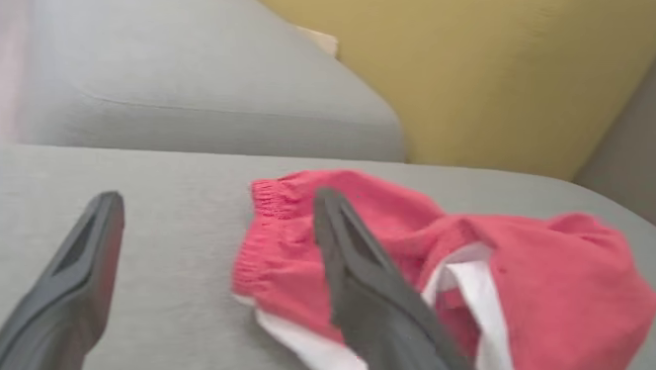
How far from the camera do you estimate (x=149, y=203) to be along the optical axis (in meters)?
0.330

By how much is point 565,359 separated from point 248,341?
0.142m

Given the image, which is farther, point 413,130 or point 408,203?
point 413,130

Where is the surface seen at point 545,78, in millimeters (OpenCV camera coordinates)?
(309, -156, 777)

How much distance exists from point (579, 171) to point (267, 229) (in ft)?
2.818

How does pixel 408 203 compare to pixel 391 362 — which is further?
pixel 408 203

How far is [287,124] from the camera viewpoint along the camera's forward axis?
684 millimetres

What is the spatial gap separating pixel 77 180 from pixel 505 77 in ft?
2.108

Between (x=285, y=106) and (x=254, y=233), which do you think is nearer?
(x=254, y=233)

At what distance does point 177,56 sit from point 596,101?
658mm

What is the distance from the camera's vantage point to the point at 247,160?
17.78 inches

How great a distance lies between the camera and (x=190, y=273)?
0.926 ft

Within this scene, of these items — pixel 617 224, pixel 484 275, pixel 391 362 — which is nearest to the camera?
pixel 391 362

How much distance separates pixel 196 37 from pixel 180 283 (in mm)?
572

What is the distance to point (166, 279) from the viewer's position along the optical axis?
0.889 ft

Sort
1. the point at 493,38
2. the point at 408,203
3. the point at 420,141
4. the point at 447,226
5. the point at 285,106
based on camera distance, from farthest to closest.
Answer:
1. the point at 420,141
2. the point at 493,38
3. the point at 285,106
4. the point at 408,203
5. the point at 447,226

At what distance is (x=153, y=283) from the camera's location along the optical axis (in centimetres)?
26.5

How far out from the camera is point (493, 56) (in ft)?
2.532

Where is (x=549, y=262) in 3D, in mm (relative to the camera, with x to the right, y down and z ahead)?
(98, 35, 245)

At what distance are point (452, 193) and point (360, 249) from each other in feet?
1.470

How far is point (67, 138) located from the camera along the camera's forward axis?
541mm

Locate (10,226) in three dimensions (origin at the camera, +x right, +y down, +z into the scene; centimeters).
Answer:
(-19.1, 2.6, 26.0)

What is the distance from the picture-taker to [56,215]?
0.284 m
